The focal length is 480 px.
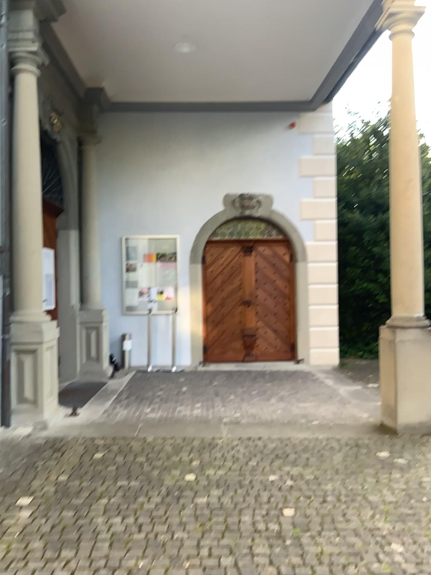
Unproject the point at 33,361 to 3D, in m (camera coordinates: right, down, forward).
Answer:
(-1.74, 0.77, 4.61)

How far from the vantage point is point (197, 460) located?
3934 mm

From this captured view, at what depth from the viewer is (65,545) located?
257cm

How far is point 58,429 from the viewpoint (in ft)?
14.9

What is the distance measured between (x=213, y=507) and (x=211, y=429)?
1.72 m

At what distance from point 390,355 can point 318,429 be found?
115 centimetres

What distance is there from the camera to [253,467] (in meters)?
3.80

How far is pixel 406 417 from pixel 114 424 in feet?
9.07

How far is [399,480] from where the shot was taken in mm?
3557

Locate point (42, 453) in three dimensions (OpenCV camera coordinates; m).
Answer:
(-1.43, 1.44, 4.00)

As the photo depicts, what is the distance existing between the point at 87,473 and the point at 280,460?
1.54m

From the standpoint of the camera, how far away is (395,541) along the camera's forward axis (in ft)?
8.79

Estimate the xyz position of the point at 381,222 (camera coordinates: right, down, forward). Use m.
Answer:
(1.63, -0.57, 4.68)

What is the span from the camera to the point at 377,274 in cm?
474

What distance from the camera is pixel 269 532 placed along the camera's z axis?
9.03ft

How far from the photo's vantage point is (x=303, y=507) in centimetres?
308
